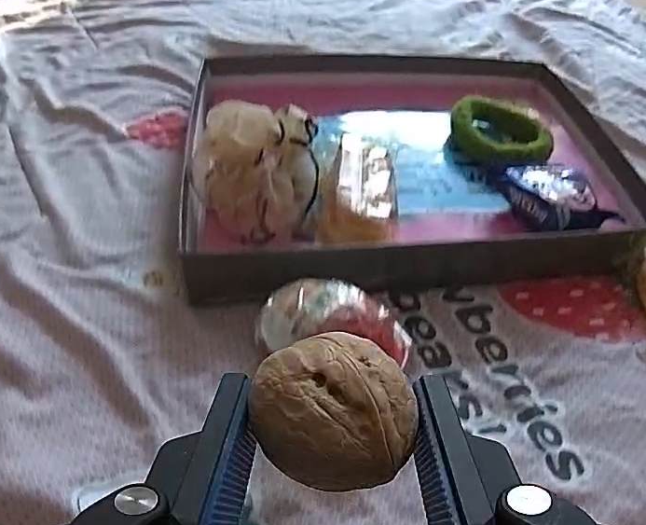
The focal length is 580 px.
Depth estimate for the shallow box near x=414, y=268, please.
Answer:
Depth: 0.316 meters.
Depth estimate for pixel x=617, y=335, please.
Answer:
Depth: 0.299 meters.
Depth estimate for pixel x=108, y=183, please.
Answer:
Depth: 0.379 meters.
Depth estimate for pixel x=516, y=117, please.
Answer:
Depth: 0.430 meters.
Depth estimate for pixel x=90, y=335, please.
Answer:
Depth: 0.281 meters.
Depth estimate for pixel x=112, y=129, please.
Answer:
Depth: 0.419 meters.
